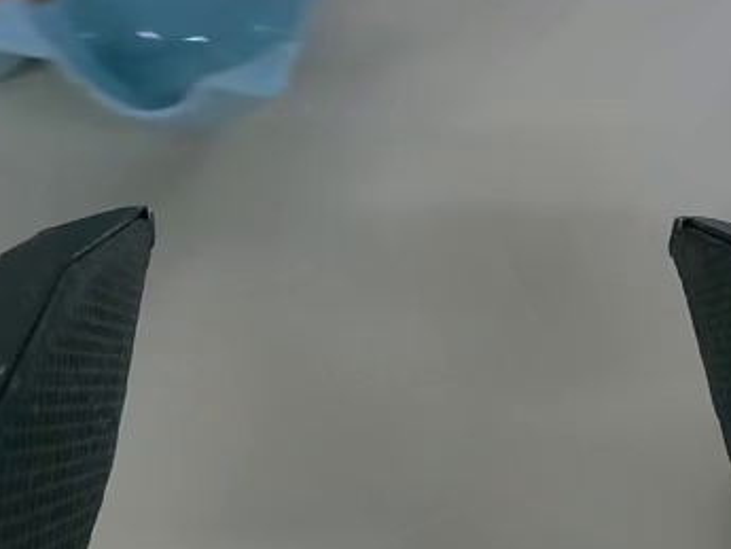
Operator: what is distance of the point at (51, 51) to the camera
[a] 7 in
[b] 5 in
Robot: [b]
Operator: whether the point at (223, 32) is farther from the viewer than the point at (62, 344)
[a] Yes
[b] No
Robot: [a]
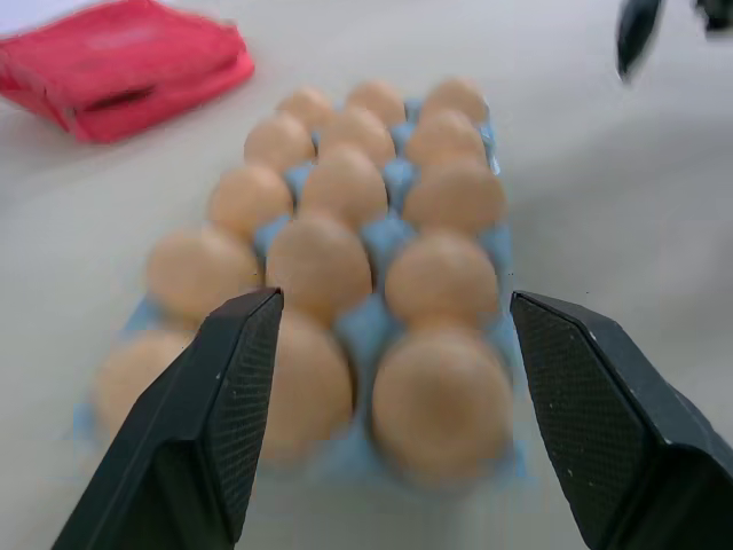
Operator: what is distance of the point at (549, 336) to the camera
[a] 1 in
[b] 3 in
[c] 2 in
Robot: [b]
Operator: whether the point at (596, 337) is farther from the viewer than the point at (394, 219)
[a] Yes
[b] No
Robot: [b]
